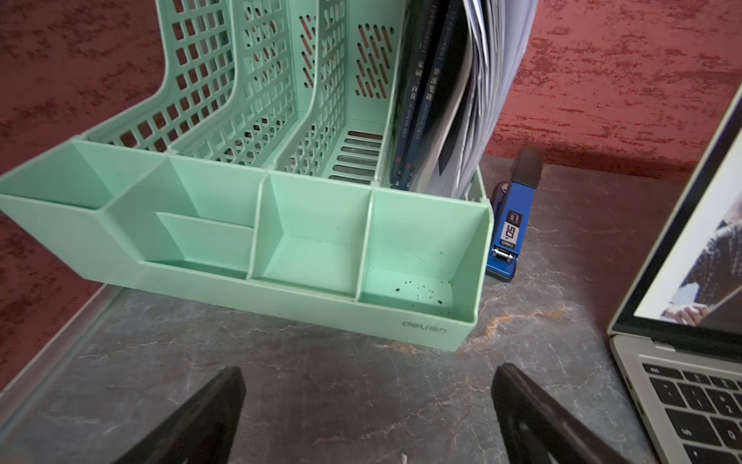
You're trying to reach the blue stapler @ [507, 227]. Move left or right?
Right.
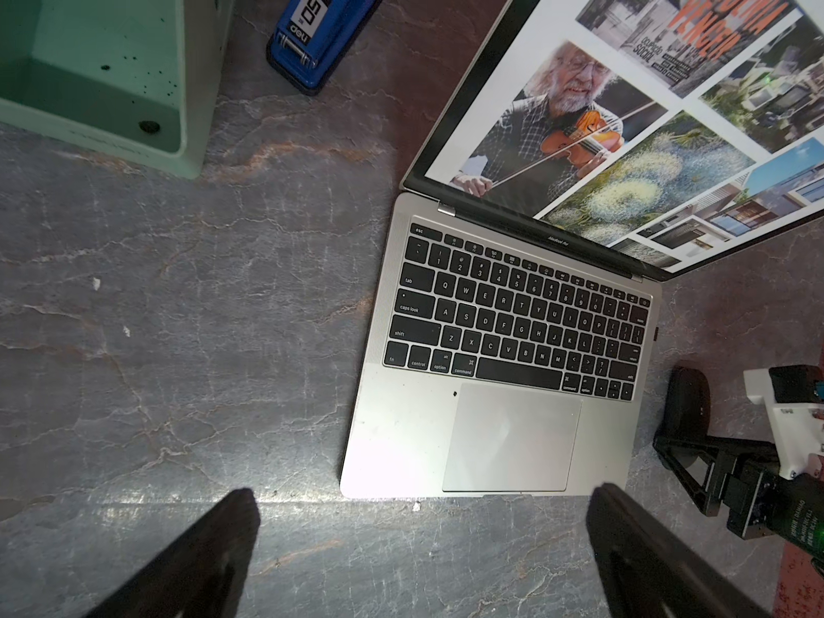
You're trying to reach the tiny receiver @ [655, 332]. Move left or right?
Right.
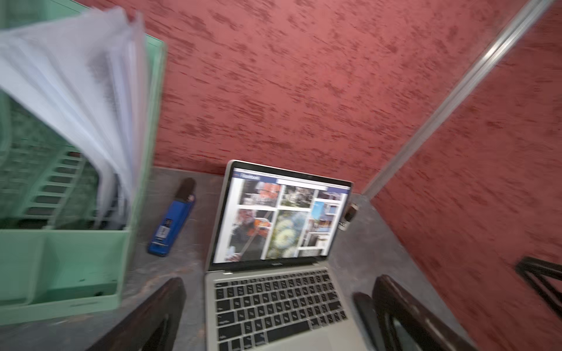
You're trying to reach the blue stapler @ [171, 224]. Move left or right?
Left.
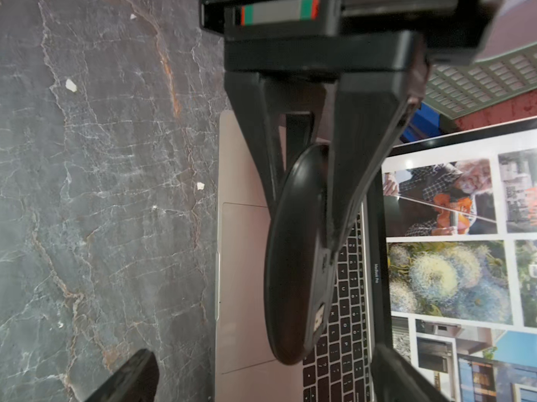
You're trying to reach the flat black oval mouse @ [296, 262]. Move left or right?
Right.
